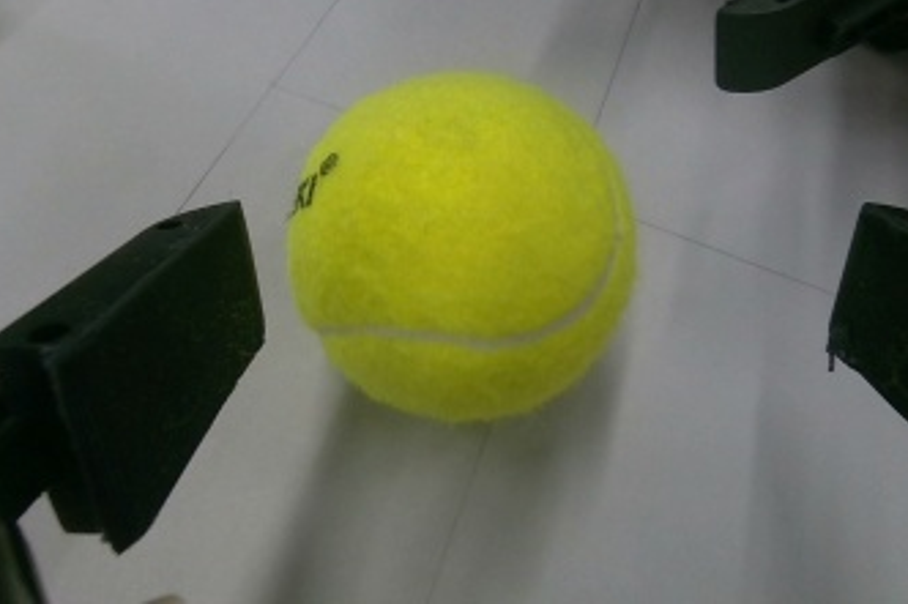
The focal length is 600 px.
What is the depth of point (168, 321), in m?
0.069
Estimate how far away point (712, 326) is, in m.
0.158
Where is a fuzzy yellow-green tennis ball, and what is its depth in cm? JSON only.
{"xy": [463, 230], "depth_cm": 8.8}
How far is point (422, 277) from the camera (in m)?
0.088
